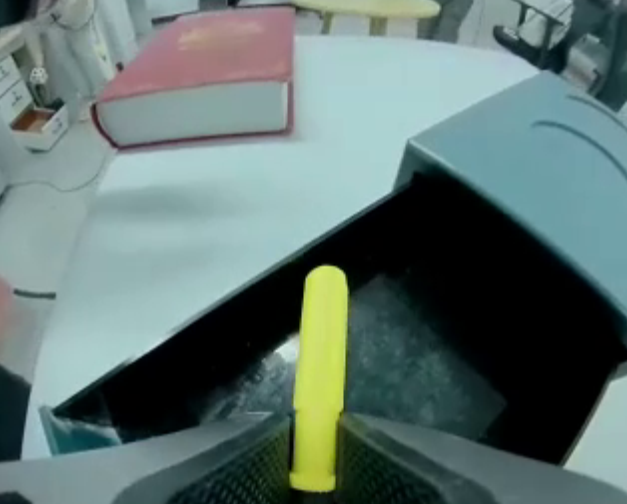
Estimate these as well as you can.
Seen from the camera, the teal box at (x=552, y=205) lies at a depth of 12.0 cm.
Measured from the camera, the surface at (x=64, y=197) is 150.6 cm away.
Seen from the camera, the surface at (x=426, y=167) lies at a depth of 14.2 cm.
The distance of the teal box at (x=552, y=205) from the surface at (x=426, y=167) is about 6.3 cm.
Taking depth into account, the surface at (x=64, y=197) and the surface at (x=54, y=317) are 190.9 cm apart.
The surface at (x=214, y=105) and the surface at (x=78, y=63) are 245.0 cm apart.
Along the camera's viewing axis, the surface at (x=138, y=121) is 24.3 cm out.
